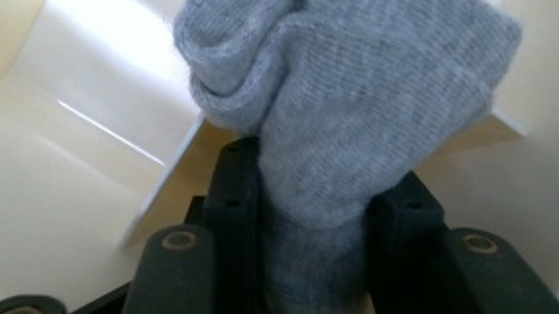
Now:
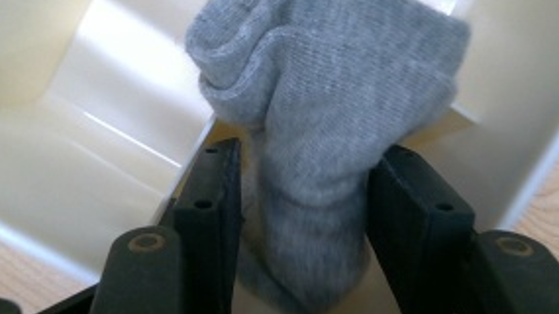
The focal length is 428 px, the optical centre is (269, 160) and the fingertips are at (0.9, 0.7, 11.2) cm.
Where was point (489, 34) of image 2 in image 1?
[536, 26]
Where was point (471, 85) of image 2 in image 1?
[514, 91]
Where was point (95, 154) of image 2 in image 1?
[65, 149]
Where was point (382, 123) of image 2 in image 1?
[416, 141]
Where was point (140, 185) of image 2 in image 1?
[118, 189]
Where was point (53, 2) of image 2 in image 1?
out of view
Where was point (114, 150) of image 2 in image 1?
[90, 145]
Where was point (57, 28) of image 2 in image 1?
out of view
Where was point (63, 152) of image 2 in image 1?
[24, 148]
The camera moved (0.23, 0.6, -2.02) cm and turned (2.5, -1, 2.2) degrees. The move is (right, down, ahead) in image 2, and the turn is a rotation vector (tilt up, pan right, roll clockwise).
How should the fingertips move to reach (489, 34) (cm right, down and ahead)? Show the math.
In image 1: (536, 26)
Lens distortion: small
Corrected for the turn = (536, 26) rotated by (-2.5, 1, -2.2) degrees = (538, 35)
Shift in x = 538 - 489 = 49 px
Pixels from centre = 538 - 269 = 269 px
Depth = (focal length * move right - pixels from centre * move ahead) / shift = (428 * 0.23 - 269 * (-2.02)) / 49 = (98.44 - (-543.38)) / 49 = 641.82 / 49 = 13.1 cm
Right of the camera = (x - centre x) * depth / focal length = (489 - 269) * 13.1 / 428 = 6.7 cm
Down from the camera = (y - centre y) * depth / focal length = (34 - 160) * 13.1 / 428 = -3.9 cm
Offset = (right, down, depth) - fingertips = (6.7, -3.9, 13.1) - (0.9, 0.7, 11.2) = (5.8, -4.6, 1.9) cm
Is that point where the fingertips would close? no
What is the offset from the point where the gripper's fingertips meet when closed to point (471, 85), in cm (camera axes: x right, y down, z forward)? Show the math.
In image 1: (514, 91)
Lens distortion: small
Corrected for the turn = (514, 91) rotated by (-2.5, 1, -2.2) degrees = (520, 100)
Shift in x = 520 - 471 = 49 px
Pixels from centre = 520 - 269 = 251 px
Depth = (focal length * move right - pixels from centre * move ahead) / shift = (428 * 0.23 - 251 * (-2.02)) / 49 = (98.44 - (-507.02)) / 49 = 605.46 / 49 = 12.4 cm
Right of the camera = (x - centre x) * depth / focal length = (471 - 269) * 12.4 / 428 = 5.9 cm
Down from the camera = (y - centre y) * depth / focal length = (85 - 160) * 12.4 / 428 = -2.2 cm
Offset = (right, down, depth) - fingertips = (5.9, -2.2, 12.4) - (0.9, 0.7, 11.2) = (5.0, -2.9, 1.2) cm
Is that point where the fingertips would close? no
